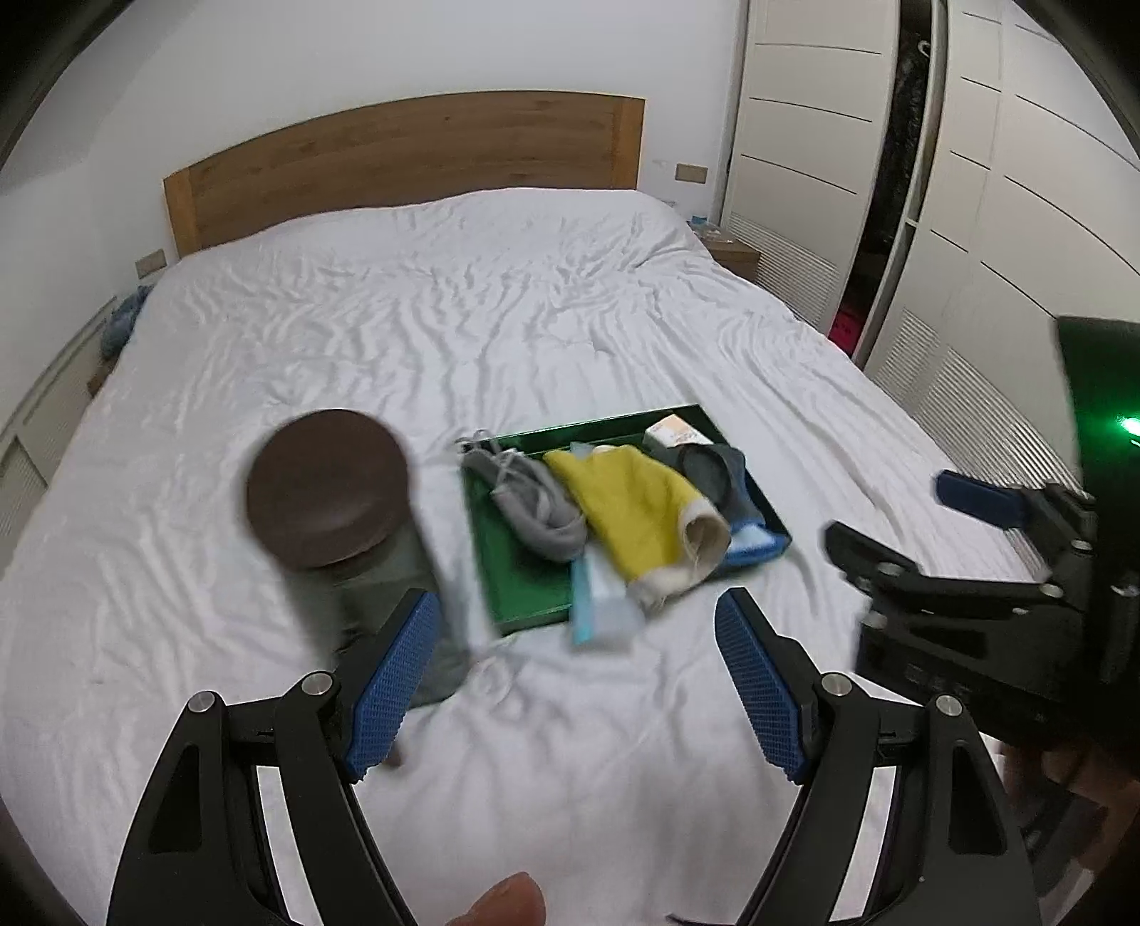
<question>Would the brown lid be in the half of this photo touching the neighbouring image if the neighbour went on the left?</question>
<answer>Yes.</answer>
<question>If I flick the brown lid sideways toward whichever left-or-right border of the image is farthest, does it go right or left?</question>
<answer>Right.</answer>
